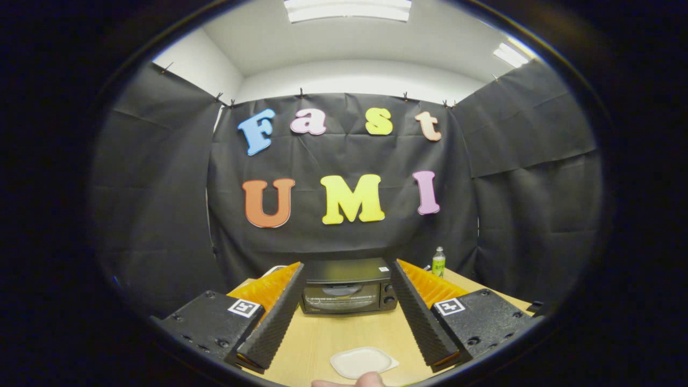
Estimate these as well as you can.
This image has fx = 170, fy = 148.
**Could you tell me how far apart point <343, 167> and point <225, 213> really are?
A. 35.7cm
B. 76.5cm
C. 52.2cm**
B.

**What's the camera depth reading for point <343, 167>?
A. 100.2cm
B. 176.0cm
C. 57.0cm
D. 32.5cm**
A.

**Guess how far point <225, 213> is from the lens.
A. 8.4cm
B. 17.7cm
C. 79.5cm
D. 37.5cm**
C.

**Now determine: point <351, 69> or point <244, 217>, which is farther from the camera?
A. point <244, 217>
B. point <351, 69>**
B.

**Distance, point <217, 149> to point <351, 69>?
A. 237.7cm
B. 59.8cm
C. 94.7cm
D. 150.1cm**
D.

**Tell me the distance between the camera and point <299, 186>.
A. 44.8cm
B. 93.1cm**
B.

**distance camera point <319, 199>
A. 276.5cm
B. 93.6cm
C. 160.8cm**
B.

